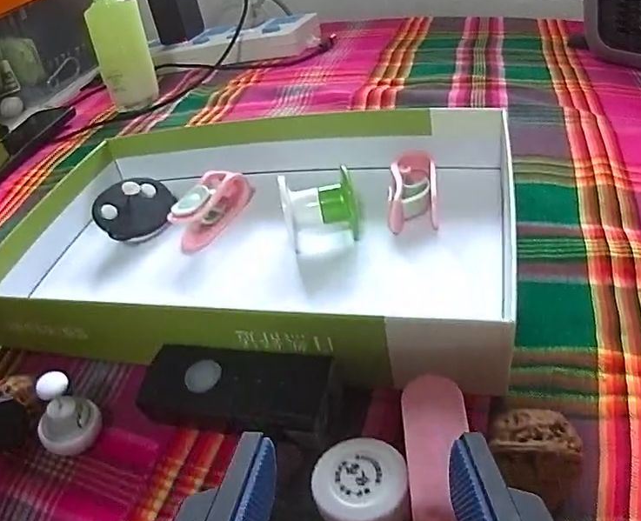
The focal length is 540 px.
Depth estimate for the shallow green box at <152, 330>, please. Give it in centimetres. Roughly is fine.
18

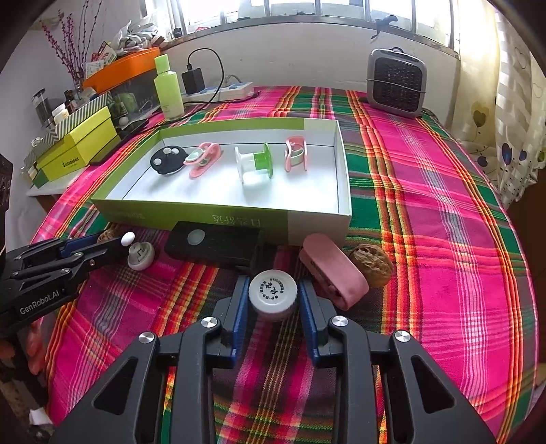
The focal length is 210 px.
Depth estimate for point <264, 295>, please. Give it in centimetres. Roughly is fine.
11

